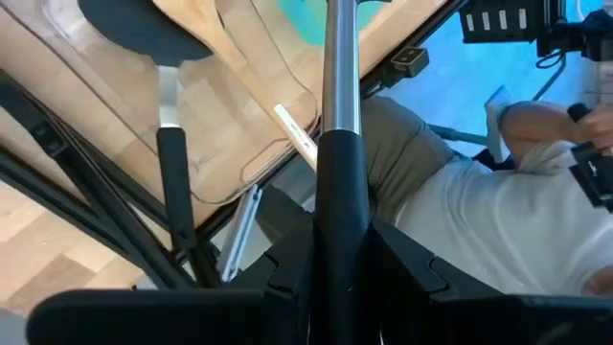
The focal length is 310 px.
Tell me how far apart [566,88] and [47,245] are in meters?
3.745

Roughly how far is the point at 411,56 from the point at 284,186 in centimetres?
29.0

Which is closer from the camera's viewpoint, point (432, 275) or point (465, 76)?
point (432, 275)

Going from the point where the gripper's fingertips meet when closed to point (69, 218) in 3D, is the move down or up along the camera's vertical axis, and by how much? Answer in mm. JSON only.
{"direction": "down", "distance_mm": 28}

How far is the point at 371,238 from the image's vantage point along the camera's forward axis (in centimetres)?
9.3

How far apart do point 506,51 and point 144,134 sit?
258.0 centimetres

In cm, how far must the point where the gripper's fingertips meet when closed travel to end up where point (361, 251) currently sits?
2.2

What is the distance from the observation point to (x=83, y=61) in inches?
12.42

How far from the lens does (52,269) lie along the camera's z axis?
355 millimetres

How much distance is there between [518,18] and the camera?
730 millimetres

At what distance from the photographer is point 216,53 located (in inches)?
12.38

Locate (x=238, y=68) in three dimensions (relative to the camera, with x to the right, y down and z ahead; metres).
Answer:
(-0.074, -0.113, 0.326)

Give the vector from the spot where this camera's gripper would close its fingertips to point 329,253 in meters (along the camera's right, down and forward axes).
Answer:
(-0.005, 0.003, -0.022)

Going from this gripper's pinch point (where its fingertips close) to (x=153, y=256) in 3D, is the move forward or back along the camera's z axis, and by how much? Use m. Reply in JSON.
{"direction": "forward", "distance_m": 0.156}

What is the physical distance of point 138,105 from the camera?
0.354m

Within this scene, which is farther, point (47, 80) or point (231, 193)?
point (231, 193)

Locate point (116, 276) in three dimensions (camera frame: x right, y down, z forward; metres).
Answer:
(-0.248, 0.130, 0.395)

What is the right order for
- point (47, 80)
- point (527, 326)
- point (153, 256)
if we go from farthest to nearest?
point (47, 80)
point (153, 256)
point (527, 326)

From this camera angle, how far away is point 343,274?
0.084m

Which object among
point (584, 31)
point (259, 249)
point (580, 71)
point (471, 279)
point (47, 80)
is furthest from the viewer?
point (580, 71)

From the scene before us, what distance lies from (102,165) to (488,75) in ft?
8.033

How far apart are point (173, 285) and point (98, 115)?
209mm

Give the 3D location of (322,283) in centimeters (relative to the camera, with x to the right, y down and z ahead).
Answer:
(0.4, 2.9, 8.4)

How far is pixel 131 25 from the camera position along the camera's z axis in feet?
0.922

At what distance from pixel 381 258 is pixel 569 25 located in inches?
36.15

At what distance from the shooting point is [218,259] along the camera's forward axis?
0.384 metres

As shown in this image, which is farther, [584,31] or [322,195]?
[584,31]
